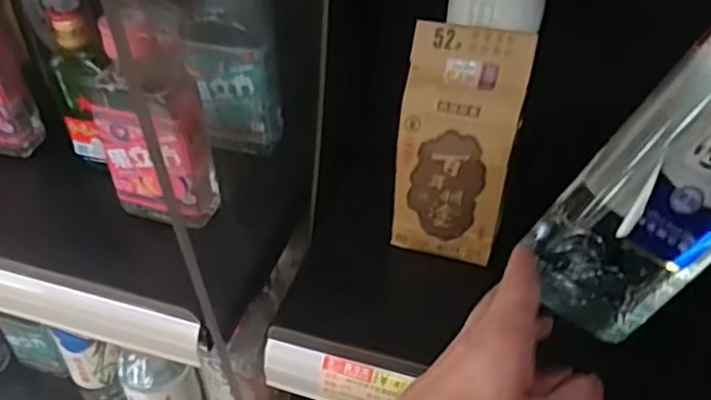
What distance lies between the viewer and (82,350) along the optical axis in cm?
63.1

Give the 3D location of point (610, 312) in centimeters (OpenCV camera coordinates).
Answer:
(13.8, 6.4, 39.5)

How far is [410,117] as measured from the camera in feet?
1.420

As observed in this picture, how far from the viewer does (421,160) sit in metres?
0.442

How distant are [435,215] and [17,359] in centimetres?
53.1

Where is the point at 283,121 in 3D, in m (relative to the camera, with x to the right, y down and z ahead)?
(-0.061, -0.062, 0.570)

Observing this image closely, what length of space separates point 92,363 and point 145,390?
131 mm

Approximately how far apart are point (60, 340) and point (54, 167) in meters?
0.171

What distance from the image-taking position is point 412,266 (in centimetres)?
52.4

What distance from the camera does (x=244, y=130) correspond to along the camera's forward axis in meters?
0.544

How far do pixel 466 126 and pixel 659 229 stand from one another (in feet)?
0.398

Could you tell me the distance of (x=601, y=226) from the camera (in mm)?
368

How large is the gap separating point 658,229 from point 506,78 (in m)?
0.119

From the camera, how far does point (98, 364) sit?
0.656 m

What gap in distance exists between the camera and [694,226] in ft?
1.159

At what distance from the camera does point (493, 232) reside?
0.463m

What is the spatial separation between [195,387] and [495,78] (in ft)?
1.167

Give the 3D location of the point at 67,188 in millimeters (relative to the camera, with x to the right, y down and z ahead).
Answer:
(-255, -9, 595)
